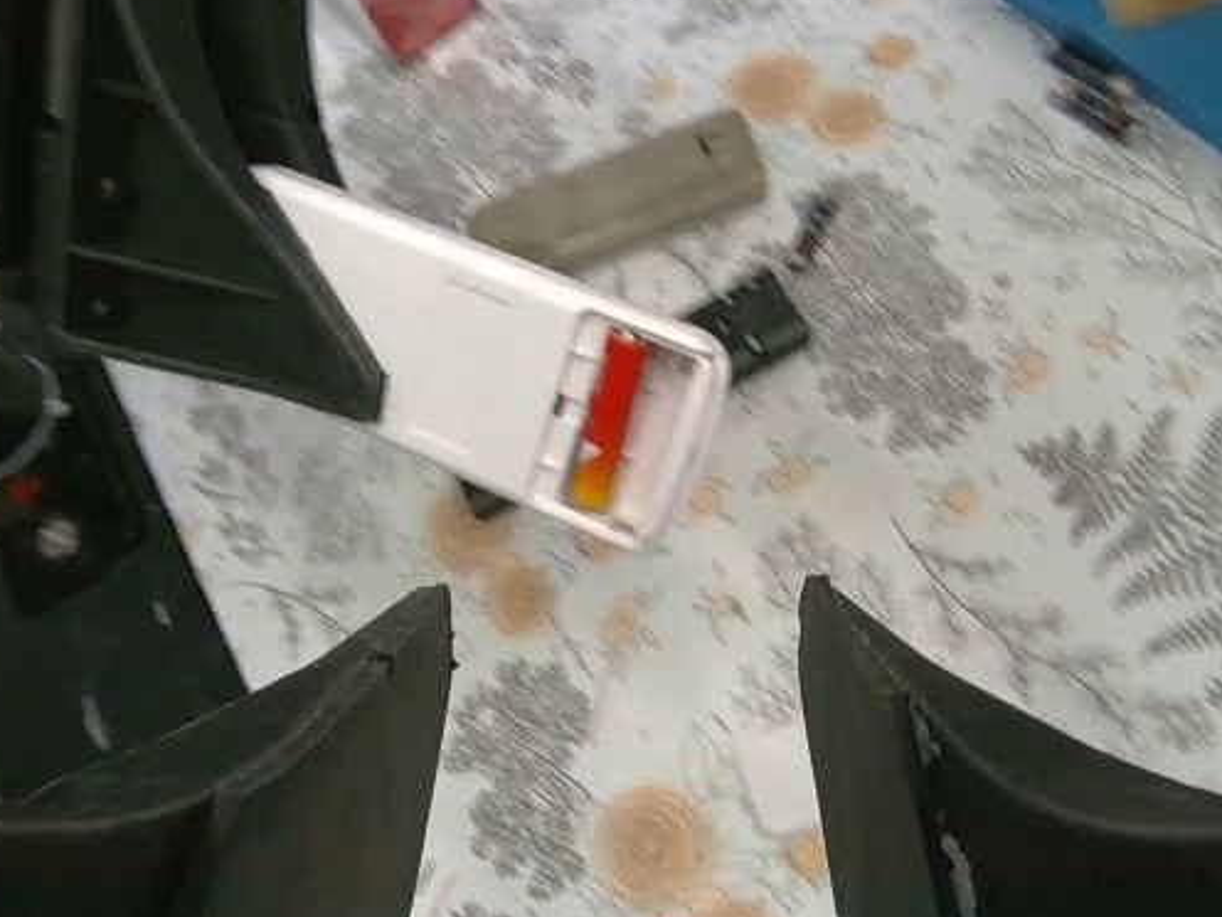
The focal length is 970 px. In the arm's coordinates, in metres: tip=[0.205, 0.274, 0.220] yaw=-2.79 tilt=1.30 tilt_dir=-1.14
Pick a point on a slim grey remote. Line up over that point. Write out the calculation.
Slim grey remote: pixel (622, 188)
Where the gripper would land: (795, 775)
Error right in the image ≈ -0.053 m
Error up in the image ≈ 0.239 m
Image right, in the arm's axes = (cos(yaw), sin(yaw)) = (cos(-2.79), sin(-2.79)) = (-0.939, -0.344)
Image up, in the arm's axes = (-sin(yaw), cos(yaw)) = (0.344, -0.939)
Move = error right · image right + error up · image up = -0.053 · (-0.939, -0.344) + 0.239 · (0.344, -0.939) = (0.132, -0.206) m
Target = tip + move = (0.205, 0.274) + (0.132, -0.206) = (0.337, 0.068) m
Length of the move = √(0.132² + (-0.206)²) = 0.245 m
Already lined up (within 0.02 m)? 0.245 ≥ 0.02, so no
